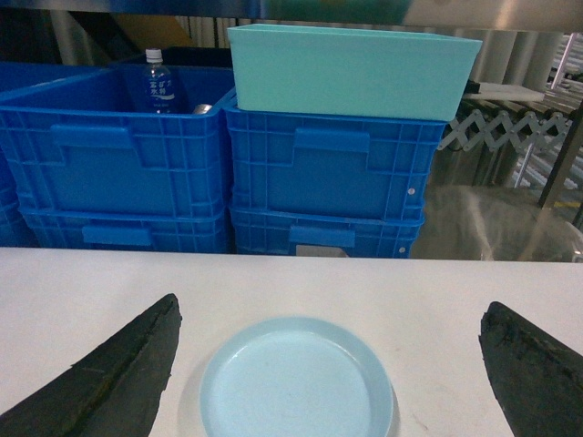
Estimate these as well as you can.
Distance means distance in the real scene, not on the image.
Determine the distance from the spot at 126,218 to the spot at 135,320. It comes to 516 millimetres.
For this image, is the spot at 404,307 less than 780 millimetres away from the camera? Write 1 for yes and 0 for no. 1
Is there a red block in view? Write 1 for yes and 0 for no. 0
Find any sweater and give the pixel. This photo doesn't show any sweater.
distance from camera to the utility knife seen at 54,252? The camera can't see the utility knife from here.
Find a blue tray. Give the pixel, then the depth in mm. 296,383, 372 millimetres
